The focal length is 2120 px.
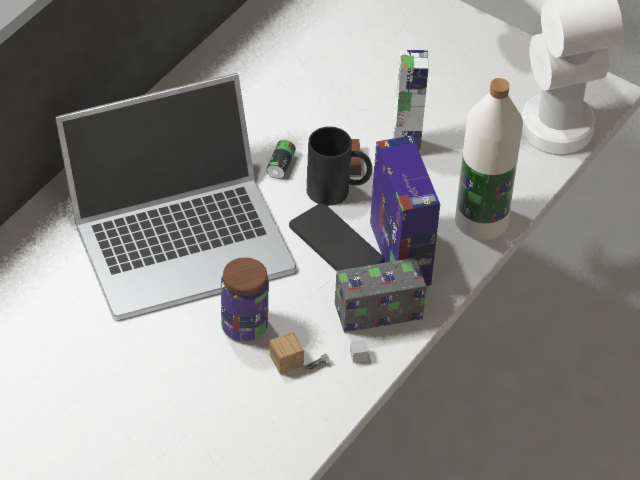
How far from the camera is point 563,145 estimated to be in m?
3.580

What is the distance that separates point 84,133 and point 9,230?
208mm

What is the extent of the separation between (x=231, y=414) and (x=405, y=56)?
2.191 ft

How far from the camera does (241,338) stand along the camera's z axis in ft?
10.812

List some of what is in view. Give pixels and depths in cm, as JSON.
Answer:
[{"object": "box", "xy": [404, 205], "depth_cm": 324.6}, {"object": "mug", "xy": [332, 166], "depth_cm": 343.3}]

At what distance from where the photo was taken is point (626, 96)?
369.8cm

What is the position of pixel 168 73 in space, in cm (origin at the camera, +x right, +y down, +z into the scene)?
(-26.4, -29.1, 369.7)

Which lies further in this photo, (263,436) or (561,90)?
(561,90)

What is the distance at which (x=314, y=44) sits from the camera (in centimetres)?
375.9

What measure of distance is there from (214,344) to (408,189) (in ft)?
1.269

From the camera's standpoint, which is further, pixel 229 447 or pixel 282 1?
pixel 282 1

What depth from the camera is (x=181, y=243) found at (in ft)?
11.221

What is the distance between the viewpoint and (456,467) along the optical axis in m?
4.155

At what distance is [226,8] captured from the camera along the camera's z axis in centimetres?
377.3

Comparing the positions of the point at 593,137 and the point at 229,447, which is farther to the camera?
the point at 593,137

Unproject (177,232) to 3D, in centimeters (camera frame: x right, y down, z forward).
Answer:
(-23.1, -1.2, 343.6)

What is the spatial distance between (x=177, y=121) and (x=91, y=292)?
31.4cm

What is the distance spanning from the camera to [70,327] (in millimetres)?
3314
